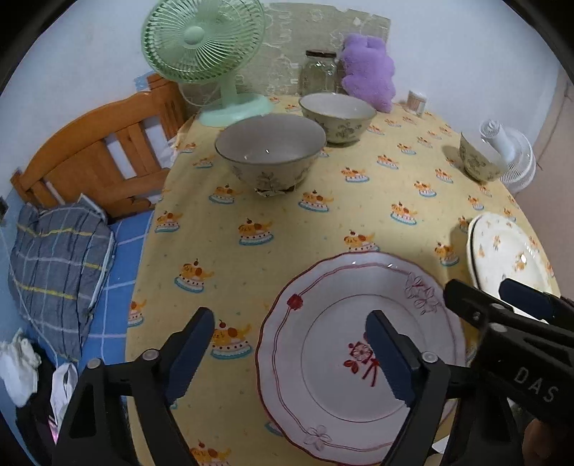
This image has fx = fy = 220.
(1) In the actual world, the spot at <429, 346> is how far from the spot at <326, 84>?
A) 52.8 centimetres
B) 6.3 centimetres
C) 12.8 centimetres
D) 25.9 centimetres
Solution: A) 52.8 centimetres
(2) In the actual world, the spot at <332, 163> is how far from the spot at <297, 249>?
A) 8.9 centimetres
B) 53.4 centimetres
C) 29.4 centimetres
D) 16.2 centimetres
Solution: D) 16.2 centimetres
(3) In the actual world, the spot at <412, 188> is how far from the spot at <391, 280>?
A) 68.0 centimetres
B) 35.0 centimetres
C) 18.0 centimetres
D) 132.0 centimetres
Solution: C) 18.0 centimetres
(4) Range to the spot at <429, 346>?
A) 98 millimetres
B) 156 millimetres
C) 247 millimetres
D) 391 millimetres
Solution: B) 156 millimetres
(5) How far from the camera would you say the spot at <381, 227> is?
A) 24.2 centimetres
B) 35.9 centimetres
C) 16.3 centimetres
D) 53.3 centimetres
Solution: A) 24.2 centimetres
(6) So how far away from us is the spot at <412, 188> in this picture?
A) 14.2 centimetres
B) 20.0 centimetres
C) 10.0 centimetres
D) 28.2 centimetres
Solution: D) 28.2 centimetres
